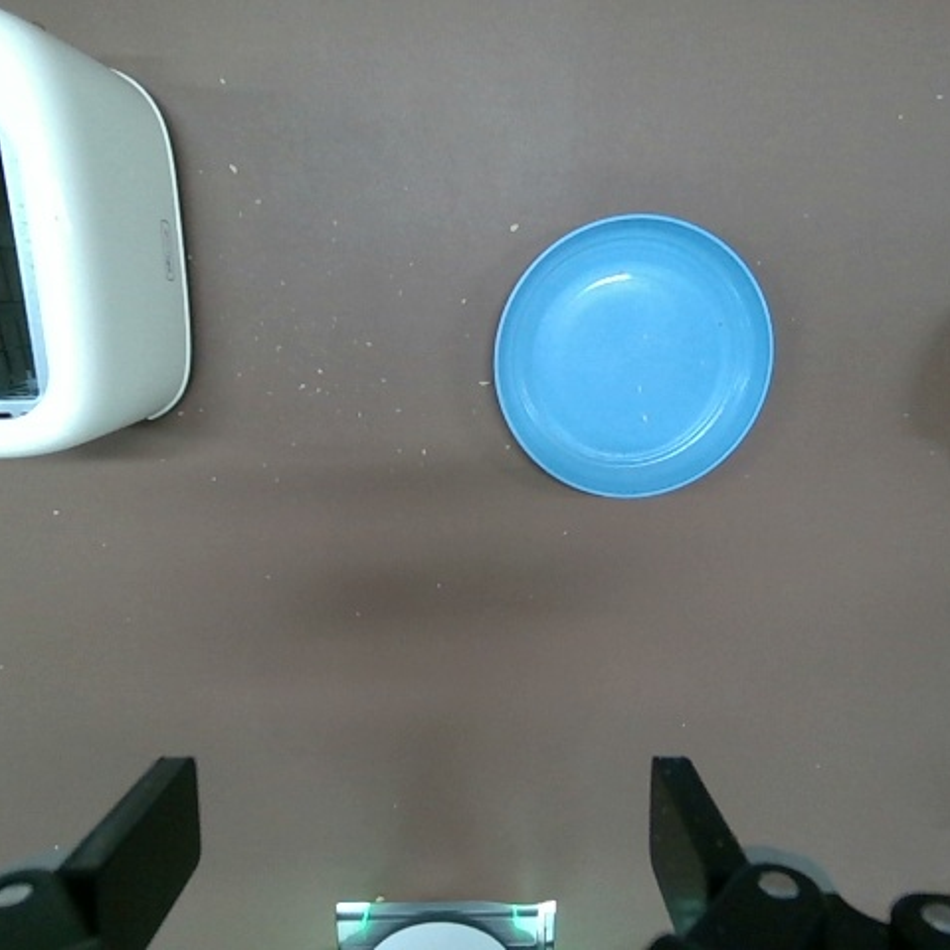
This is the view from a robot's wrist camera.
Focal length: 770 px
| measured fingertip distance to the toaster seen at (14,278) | 38.7 cm. |
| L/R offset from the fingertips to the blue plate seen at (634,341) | Right 12.4 cm. |
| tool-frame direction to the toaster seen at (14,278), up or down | Up. |
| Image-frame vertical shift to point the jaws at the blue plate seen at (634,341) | Up. |
